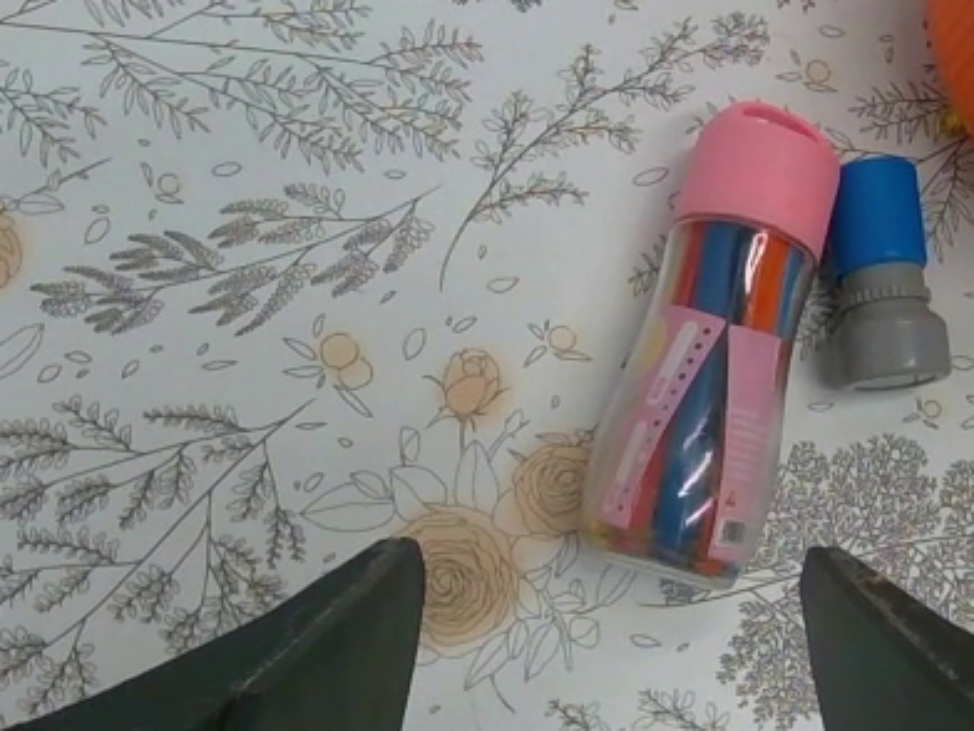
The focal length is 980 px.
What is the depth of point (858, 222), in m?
0.28
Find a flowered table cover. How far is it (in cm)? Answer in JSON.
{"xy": [267, 155], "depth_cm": 28.0}
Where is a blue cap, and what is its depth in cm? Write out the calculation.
Pixel: (878, 227)
Edge pixels: (877, 157), (877, 262)
Apparent size = 262 - 157 = 105 px
Physical size ~ 3.0 cm
Depth = focal length * physical size / apparent size = 980 * 3.0 / 105 = 28.0 cm
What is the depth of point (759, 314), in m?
0.26
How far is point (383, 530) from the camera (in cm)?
27.7
